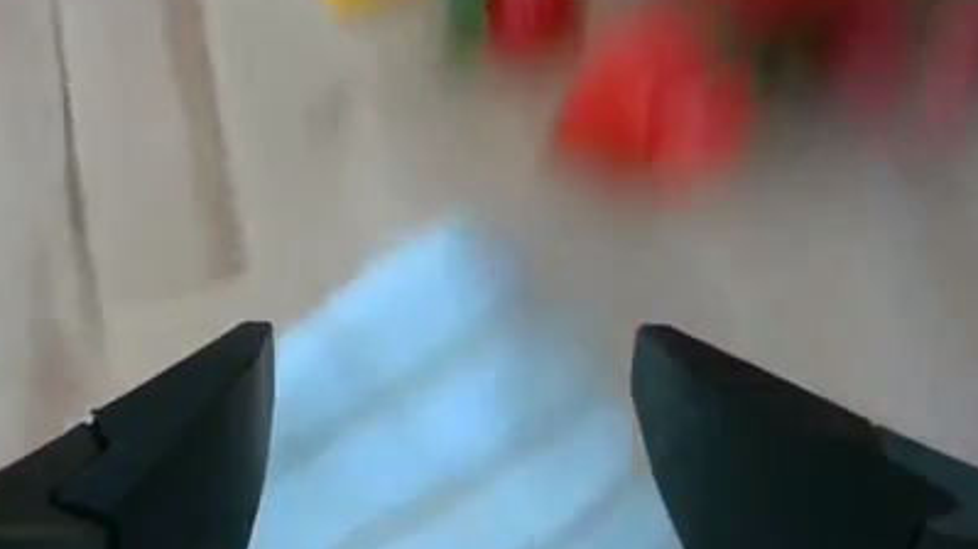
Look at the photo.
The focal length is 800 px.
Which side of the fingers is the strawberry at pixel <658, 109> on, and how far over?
Right by 6.0cm

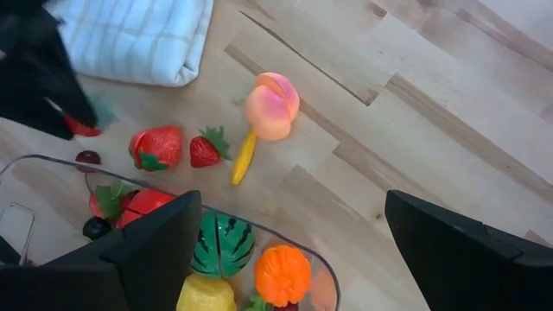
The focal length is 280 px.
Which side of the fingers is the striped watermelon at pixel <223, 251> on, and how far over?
Left by 5.3cm

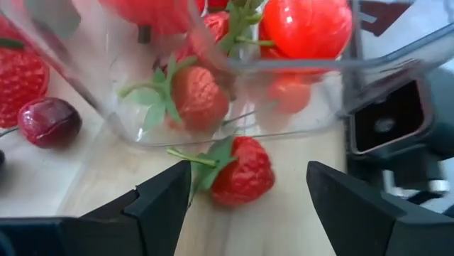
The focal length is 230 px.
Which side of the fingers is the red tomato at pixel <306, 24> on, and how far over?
Right by 3.2cm

